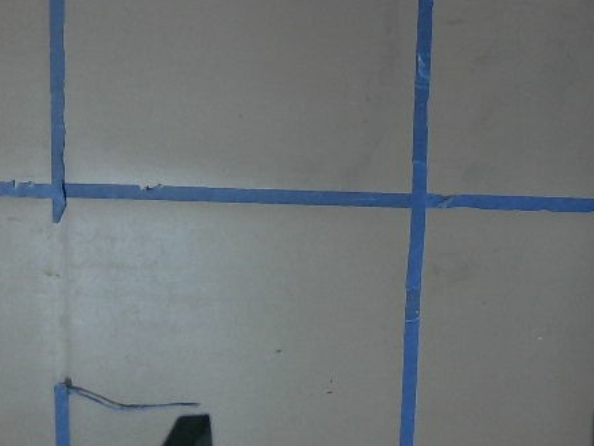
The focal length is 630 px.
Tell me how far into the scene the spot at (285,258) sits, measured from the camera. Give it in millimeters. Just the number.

439

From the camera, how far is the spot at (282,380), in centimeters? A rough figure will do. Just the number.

45

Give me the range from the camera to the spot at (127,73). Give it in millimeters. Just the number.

427

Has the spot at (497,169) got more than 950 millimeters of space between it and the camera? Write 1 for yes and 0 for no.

0

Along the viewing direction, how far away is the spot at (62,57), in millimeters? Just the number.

428

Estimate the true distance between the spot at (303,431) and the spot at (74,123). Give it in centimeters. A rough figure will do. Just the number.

27

